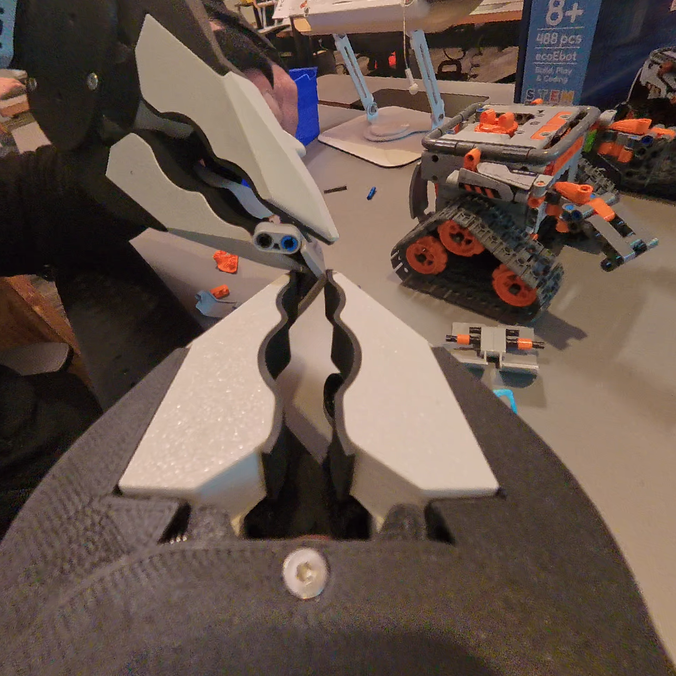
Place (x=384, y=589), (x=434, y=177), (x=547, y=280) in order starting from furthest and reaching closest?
(x=434, y=177) > (x=547, y=280) > (x=384, y=589)

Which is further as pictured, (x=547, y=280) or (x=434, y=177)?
(x=434, y=177)

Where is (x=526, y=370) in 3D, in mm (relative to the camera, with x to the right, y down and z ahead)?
(120, 19, 259)

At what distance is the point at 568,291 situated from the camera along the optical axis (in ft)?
1.03

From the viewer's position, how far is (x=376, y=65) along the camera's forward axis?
2562mm

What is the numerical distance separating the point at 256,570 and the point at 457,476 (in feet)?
0.12

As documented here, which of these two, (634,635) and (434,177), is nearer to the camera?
(634,635)

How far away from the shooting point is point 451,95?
0.68 meters

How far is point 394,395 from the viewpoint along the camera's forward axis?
8.3 centimetres

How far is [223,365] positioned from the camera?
0.09 m

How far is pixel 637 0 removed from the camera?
293 mm

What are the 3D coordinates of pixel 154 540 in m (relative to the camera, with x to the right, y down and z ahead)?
(-0.028, 0.030, 0.057)

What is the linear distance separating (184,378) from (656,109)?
0.44 m

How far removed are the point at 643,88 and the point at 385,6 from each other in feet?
0.91

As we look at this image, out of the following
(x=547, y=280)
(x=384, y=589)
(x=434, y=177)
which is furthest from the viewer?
(x=434, y=177)

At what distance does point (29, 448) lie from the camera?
0.29 m

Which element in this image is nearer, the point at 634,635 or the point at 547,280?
the point at 634,635

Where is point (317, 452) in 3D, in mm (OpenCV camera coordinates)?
(-15, 74, 254)

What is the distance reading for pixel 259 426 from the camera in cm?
7.4

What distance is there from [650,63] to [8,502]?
1.938ft

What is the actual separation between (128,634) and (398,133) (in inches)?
25.32

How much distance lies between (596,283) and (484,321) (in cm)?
9.6

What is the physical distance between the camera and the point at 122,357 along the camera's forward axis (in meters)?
0.32
